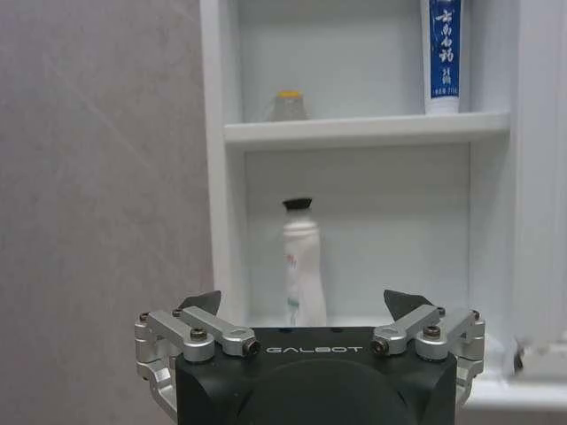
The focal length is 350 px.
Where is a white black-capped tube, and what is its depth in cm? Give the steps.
Position in the image: (300, 266)
Edges: (287, 263), (320, 261)
Span in pixels = √((320 - 287)² + (263 - 261)²) = 33 px
Physical span ≈ 3.5 cm
Depth = focal length × physical span / span in pixels = 350 × 3.5 / 33 = 37.1 cm
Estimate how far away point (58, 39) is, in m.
0.46
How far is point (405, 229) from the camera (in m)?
0.42
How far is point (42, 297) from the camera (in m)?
0.48
